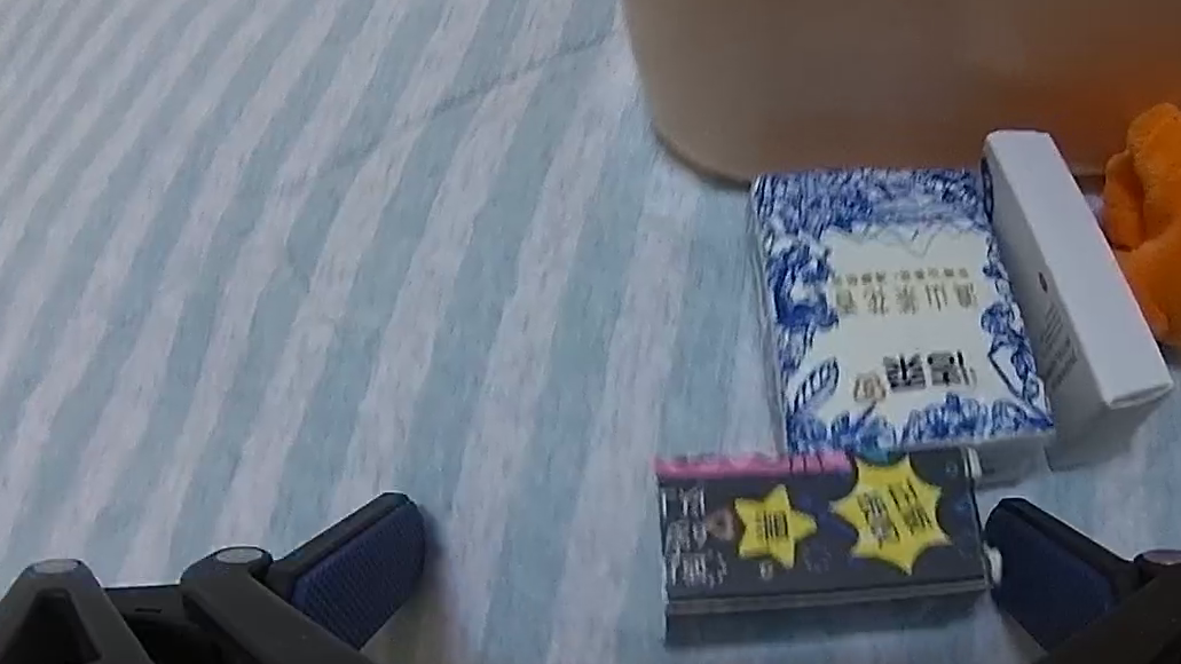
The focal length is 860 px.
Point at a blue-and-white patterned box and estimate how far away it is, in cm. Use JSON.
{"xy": [892, 329], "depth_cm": 14.5}
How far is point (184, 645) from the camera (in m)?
0.080
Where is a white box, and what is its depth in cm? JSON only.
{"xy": [1103, 370], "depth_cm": 12.9}
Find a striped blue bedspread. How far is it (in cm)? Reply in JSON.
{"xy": [231, 179], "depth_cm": 19.6}
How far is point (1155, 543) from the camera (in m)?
0.142
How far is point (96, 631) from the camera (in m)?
0.067
